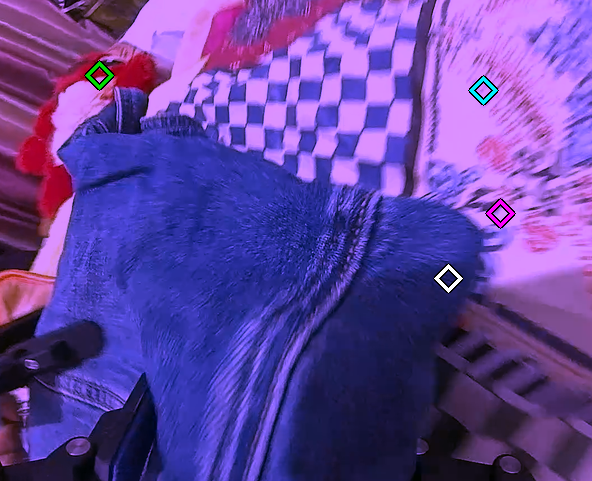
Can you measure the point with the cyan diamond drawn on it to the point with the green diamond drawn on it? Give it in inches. Approximately 19.6 inches.
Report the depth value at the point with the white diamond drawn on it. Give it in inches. Approximately 2.8 inches.
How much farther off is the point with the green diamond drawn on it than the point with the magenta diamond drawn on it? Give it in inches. Approximately 12.6 inches.
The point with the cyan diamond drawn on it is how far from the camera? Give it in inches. Approximately 4.1 inches.
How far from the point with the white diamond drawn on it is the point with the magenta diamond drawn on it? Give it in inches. Approximately 1.3 inches.
